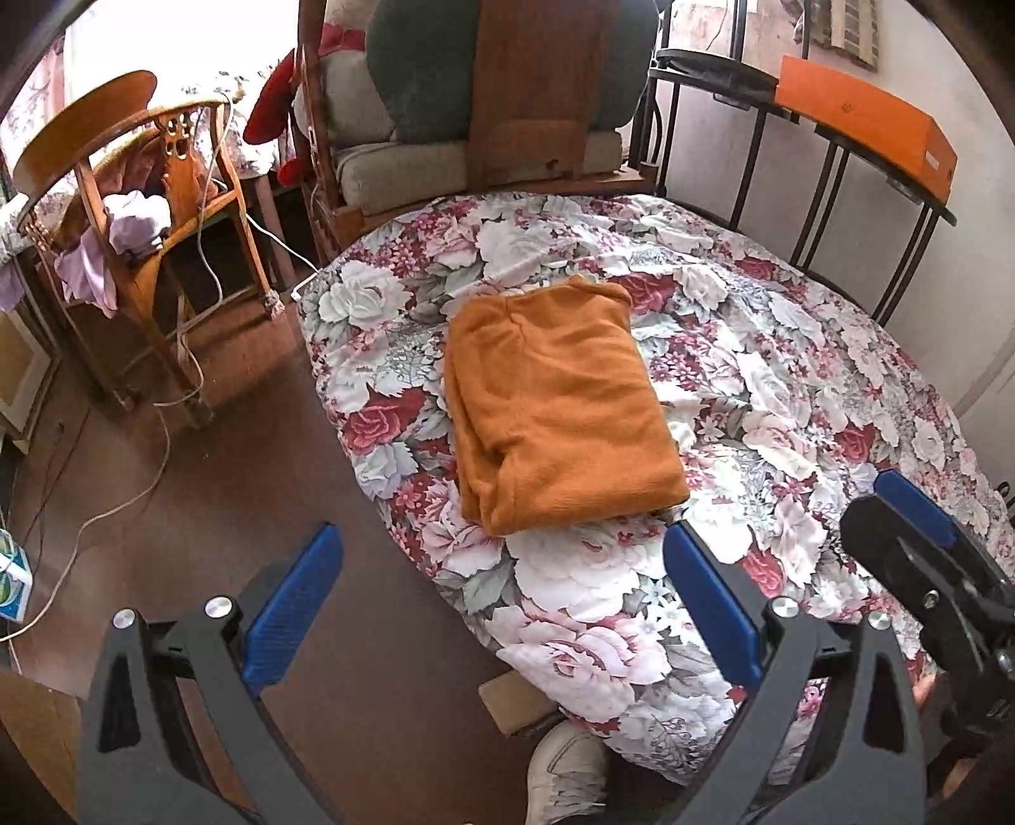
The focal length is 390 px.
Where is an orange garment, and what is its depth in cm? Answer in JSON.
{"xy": [562, 433], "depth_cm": 24.6}
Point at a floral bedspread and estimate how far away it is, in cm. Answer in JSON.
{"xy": [787, 396], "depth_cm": 35.0}
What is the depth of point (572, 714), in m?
0.192
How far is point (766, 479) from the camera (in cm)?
28.1
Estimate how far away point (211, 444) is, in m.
0.698
